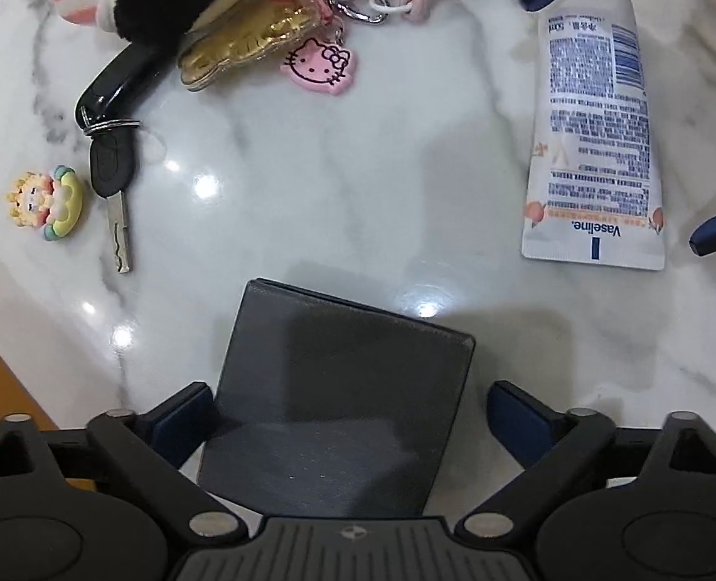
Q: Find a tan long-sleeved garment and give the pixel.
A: No tan long-sleeved garment in view, so I can't say.
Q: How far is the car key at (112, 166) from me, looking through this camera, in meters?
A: The distance between the lens and the car key at (112, 166) is 0.185 m.
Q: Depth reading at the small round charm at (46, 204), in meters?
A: The camera's distance to the small round charm at (46, 204) comes out to 0.177 m.
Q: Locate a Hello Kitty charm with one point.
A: (322, 62)
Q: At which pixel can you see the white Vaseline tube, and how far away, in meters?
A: (595, 135), 0.143 m
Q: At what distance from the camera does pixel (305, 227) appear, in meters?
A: The estimated depth of pixel (305, 227) from the camera is 0.174 m.
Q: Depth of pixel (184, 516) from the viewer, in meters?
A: Measured from the camera, pixel (184, 516) is 0.059 m away.
